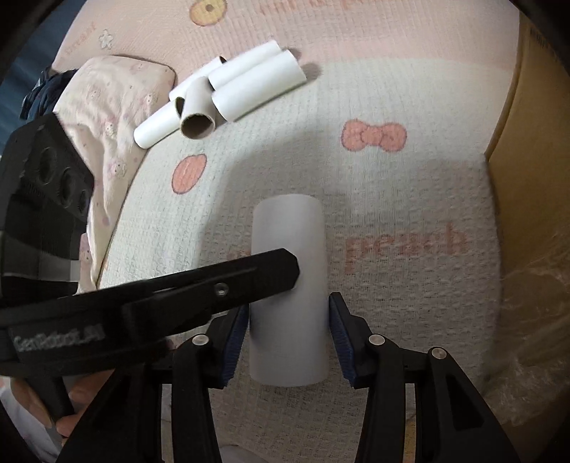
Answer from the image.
Q1. What's the depth of pixel (328, 113) in this frame?
A1. 18.1 centimeters

Q2. What's the depth of the blanket at (392, 185) in this frame?
A2. 14.2 centimeters

Q3. What's the depth of pixel (205, 186) in this frame?
A3. 21.2 centimeters

Q4. What's the depth of pixel (169, 360) in this frame?
A4. 6.4 centimeters

Q5. What's the depth of pixel (374, 248) in this frame?
A5. 13.6 centimeters

Q6. What's the depth of pixel (307, 229) in this frame?
A6. 11.4 centimeters

